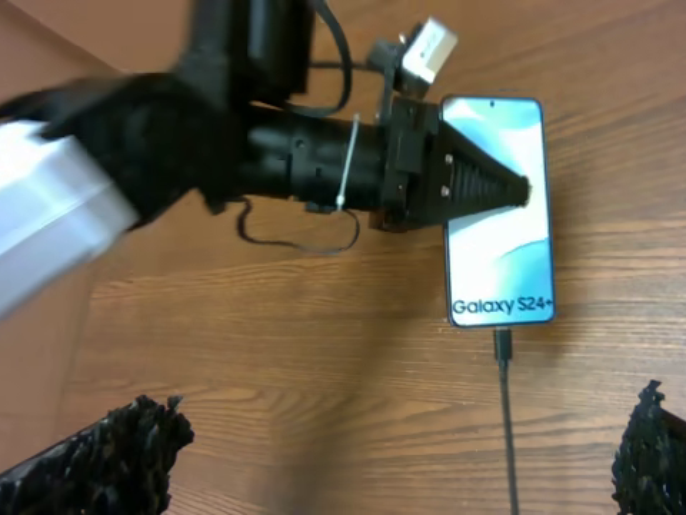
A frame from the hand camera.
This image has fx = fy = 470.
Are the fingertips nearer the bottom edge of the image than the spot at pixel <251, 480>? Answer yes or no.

No.

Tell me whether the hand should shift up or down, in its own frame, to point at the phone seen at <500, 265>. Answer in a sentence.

In the gripper's own frame, pointing straight at the phone seen at <500, 265> requires the gripper to move down.

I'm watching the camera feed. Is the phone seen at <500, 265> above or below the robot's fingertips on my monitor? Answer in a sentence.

The phone seen at <500, 265> appears above the robot's fingertips in the picture.

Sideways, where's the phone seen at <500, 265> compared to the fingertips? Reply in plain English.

6.5 cm right to line up with the phone seen at <500, 265>.

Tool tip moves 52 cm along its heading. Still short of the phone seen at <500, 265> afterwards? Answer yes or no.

no

